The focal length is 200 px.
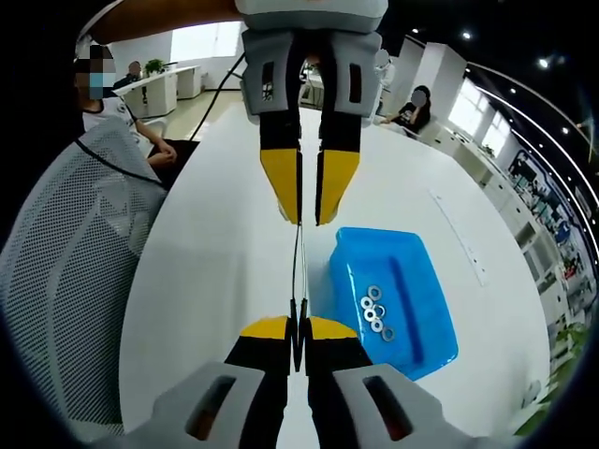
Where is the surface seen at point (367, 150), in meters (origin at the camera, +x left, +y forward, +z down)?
(-0.185, 0.508, -0.222)

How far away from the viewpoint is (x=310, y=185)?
336mm

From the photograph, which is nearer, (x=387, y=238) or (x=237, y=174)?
(x=387, y=238)

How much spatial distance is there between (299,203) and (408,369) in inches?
8.55

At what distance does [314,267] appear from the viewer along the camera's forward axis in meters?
0.23

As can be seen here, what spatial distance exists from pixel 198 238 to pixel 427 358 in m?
0.32

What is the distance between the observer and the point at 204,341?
149 mm

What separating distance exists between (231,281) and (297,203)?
0.13 meters

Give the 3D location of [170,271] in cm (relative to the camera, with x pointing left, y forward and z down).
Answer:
(14.8, 18.5, 4.9)

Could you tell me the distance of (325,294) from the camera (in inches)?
8.34

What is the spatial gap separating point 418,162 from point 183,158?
35.40 inches

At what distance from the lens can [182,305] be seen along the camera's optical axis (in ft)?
0.55

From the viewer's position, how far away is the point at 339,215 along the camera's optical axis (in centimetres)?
30.1

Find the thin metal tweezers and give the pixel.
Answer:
(298, 263)

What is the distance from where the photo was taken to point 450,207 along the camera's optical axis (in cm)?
42.3

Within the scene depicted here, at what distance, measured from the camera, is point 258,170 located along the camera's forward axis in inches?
13.32

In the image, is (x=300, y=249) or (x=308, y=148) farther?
(x=308, y=148)

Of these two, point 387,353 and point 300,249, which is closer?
point 387,353
